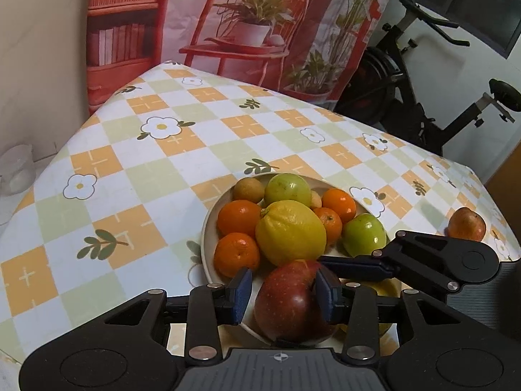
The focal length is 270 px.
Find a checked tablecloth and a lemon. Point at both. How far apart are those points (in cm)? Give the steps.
Checked tablecloth: pixel (151, 169), depth ≈ 27.1 cm
Lemon: pixel (290, 232), depth ≈ 19.7 cm
Gap across the image ≈ 16.4 cm
Depth gap = 27.1 - 19.7 = 7.4 cm
Distance = sqrt(gap across the image^2 + depth gap^2) = sqrt(16.4^2 + 7.4^2) = 18.0 cm
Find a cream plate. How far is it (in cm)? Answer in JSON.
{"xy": [206, 234], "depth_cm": 21.3}
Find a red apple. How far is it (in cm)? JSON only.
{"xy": [287, 305], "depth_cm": 13.8}
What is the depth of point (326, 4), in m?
0.82
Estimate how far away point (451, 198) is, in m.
0.47
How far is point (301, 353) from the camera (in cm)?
6.2
